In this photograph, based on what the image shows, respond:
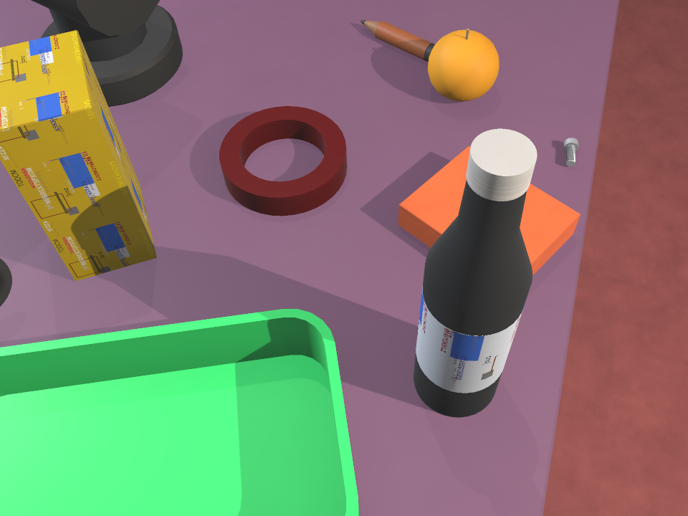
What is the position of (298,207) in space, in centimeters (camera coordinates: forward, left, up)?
(59.1, 3.9, 4.3)

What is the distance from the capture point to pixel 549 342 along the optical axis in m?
0.517

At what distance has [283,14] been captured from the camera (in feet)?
2.512

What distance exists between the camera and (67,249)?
53.1 cm

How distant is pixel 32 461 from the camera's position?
1.553 ft

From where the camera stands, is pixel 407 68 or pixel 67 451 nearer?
pixel 67 451

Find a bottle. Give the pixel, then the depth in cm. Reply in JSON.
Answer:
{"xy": [476, 280], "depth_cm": 36.1}

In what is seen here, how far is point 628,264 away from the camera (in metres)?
1.453

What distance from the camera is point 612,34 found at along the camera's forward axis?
2.381 ft

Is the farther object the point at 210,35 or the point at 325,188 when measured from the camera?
the point at 210,35

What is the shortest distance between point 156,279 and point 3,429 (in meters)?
0.155

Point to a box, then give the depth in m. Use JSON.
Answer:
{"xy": [70, 156], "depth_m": 0.466}

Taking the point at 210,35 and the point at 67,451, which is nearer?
the point at 67,451

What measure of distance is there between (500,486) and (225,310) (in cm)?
24.0

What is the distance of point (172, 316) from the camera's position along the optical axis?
54.1 centimetres

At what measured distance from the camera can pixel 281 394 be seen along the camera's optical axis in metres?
0.496

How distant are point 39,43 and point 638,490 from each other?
1137 mm

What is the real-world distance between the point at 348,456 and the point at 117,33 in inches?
17.45

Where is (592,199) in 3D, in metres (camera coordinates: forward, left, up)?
(1.559, -0.559, 0.131)
